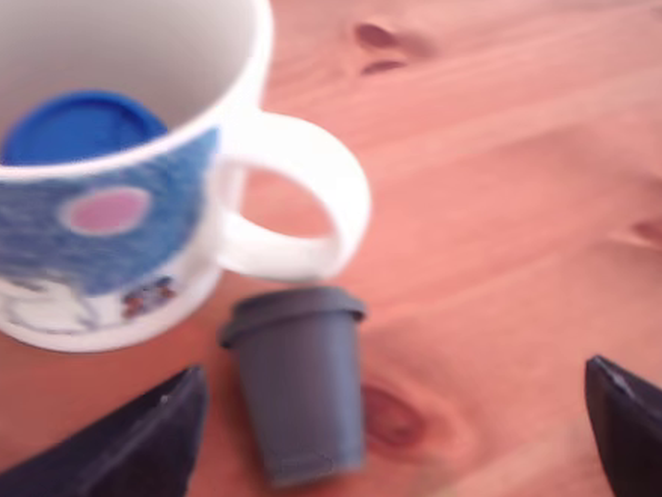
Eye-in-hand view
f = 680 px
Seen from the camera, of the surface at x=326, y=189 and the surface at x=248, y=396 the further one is the surface at x=248, y=396.
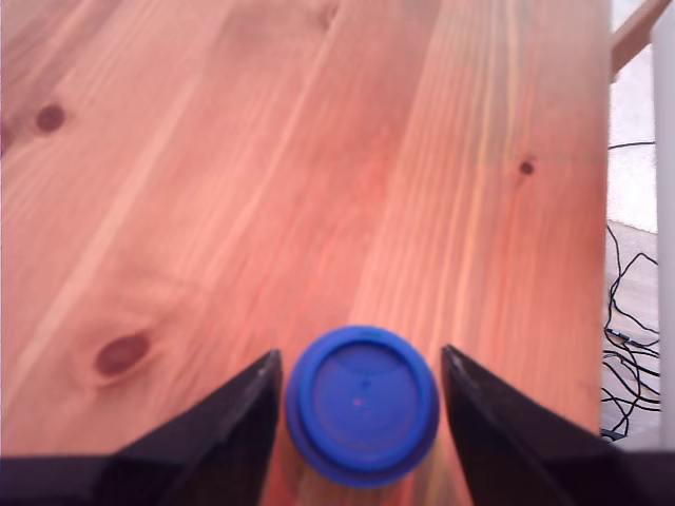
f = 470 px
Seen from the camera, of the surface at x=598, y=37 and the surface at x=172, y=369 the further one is the surface at x=598, y=37.
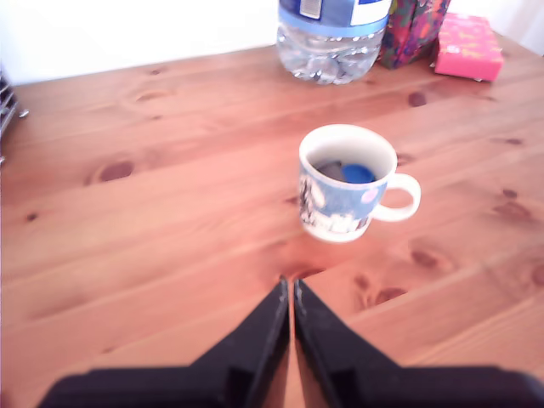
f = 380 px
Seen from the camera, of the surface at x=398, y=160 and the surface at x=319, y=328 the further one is the surface at x=398, y=160.
